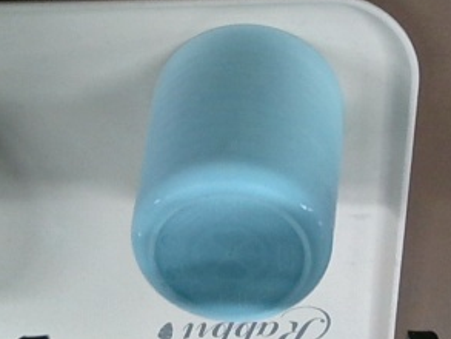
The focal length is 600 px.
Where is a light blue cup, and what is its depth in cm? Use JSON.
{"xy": [236, 205], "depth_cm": 15.7}
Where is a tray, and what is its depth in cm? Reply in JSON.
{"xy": [20, 97], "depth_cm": 23.6}
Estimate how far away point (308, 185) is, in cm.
16.3
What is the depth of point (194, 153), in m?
0.163
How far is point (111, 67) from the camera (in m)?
0.229
